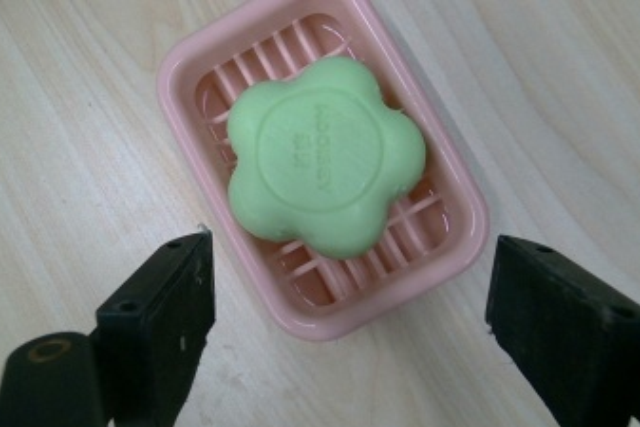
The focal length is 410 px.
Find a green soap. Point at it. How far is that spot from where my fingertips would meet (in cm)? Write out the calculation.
Where the fingertips would meet: pixel (343, 251), depth ~ 11.2 cm
Green soap: pixel (323, 154), depth ~ 12.5 cm
Ahead = object depth - fingertip depth = 12.5 - 11.2 = 1.3 cm
Right of the fingertips ~ -0.5 cm
Down from the fingertips ~ -2.9 cm
Straight-line distance = sqrt(ahead**2 + right**2 + down**2) = sqrt(1.3**2 + (-0.5)**2 + (-2.9)**2) = 3.2 cm
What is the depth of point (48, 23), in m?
0.192
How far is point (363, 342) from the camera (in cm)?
17.4
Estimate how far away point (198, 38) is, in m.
0.150
